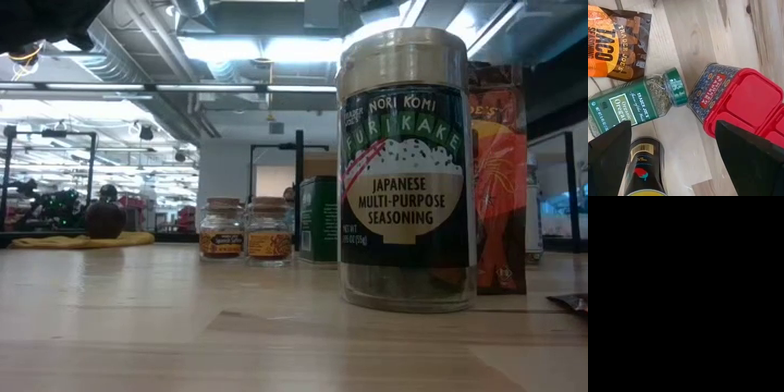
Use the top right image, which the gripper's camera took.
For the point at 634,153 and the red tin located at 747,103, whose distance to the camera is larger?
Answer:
the point at 634,153
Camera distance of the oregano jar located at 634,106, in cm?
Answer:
17.3 cm
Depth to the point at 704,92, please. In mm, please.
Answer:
192 mm
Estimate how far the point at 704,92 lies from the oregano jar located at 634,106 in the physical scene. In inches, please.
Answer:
3.0 in
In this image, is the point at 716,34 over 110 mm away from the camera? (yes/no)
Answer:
yes
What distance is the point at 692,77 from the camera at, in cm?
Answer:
22.3 cm
